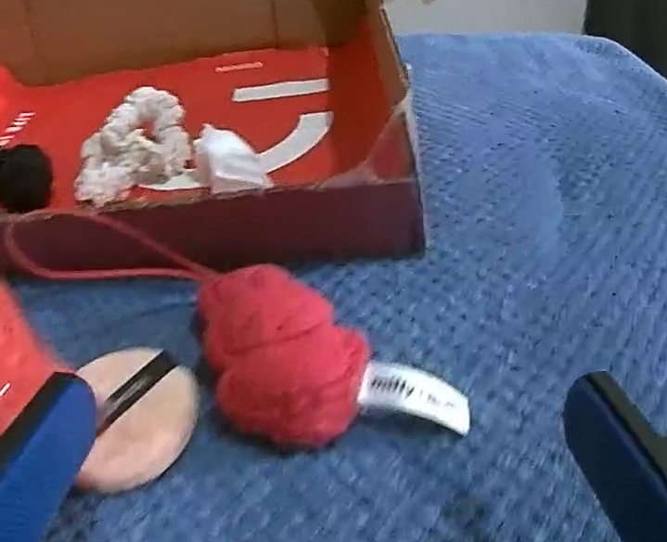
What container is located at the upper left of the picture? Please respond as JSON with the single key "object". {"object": "open cardboard box"}
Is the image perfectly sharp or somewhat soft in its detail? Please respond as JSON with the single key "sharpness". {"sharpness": "somewhat soft"}
depth from camera for pixel (50, 272)
Answer in mm. A rough figure will do. Return JSON. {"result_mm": 227}
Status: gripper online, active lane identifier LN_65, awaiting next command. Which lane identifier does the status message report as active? LN_65
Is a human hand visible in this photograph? No, none is visible.
Camera-wise, the red knit ball @ (281, 360) or pixel (45, 466), which is closer? Return JSON. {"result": "pixel (45, 466)"}
